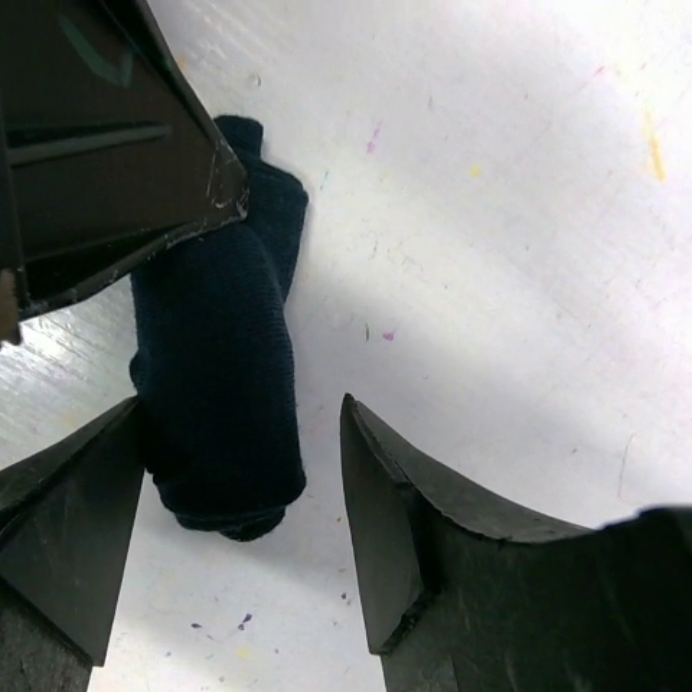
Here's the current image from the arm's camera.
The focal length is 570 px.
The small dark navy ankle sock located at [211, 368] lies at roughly 138mm from the camera.
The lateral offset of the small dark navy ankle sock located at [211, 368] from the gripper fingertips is 7mm to the left.
